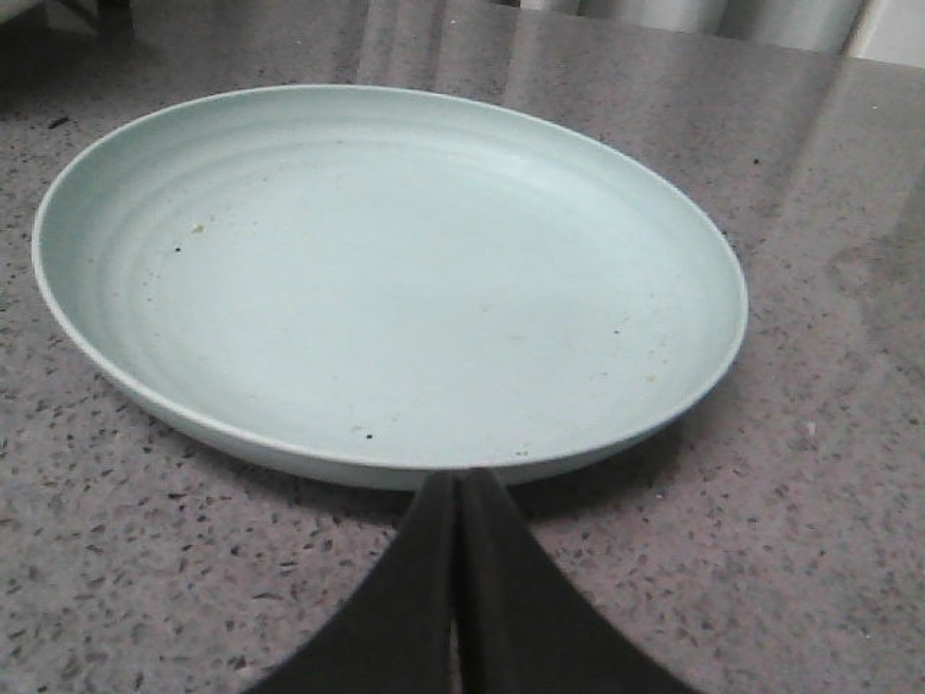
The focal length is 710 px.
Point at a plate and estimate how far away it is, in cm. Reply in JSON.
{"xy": [377, 276], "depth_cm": 23.1}
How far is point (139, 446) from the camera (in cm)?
16.7
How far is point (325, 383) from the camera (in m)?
0.189
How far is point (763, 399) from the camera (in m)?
0.213
